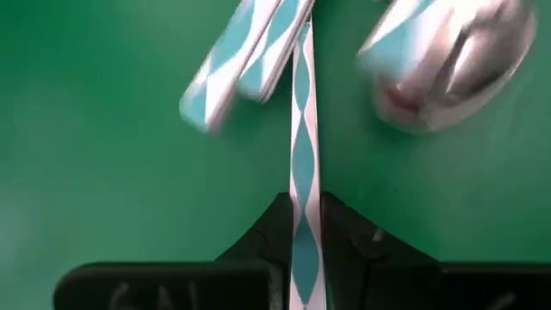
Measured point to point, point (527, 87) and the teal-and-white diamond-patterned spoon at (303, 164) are 7.1 cm apart.
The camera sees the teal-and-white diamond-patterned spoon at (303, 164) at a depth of 9.9 cm.
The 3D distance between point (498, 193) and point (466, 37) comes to 4.8 cm.
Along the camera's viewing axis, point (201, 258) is 11.4 cm out.
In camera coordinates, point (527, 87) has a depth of 8.3 cm.
